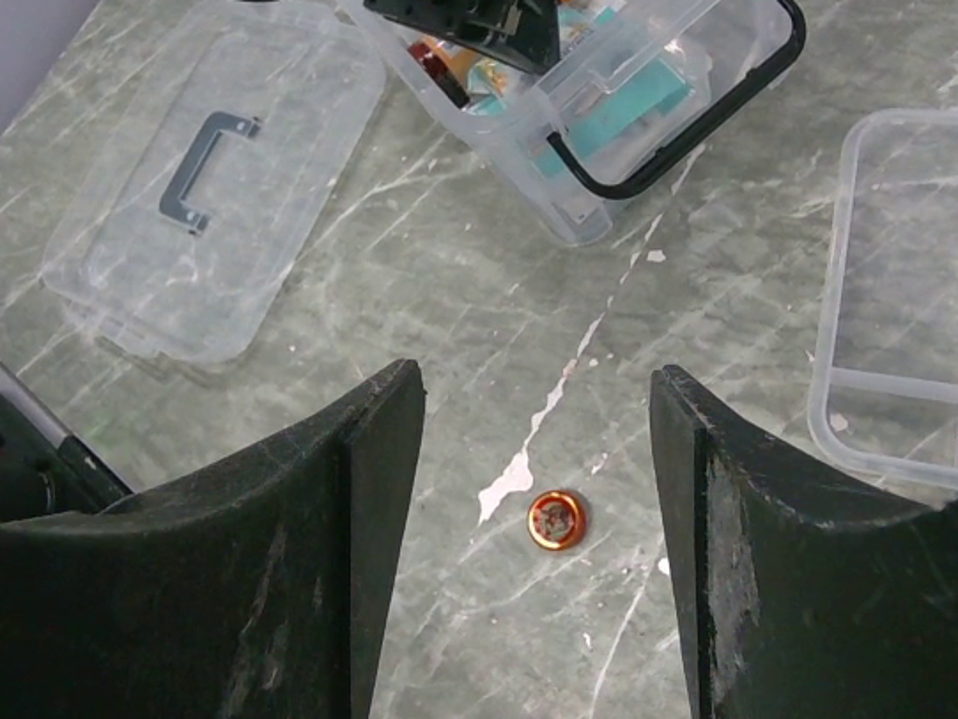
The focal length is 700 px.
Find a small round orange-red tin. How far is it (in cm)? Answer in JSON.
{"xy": [556, 519], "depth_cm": 30.9}
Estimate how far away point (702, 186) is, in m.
0.345
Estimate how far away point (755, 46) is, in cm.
35.9
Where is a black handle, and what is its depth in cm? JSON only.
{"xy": [709, 112], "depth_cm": 27.4}
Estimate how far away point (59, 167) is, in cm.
50.1
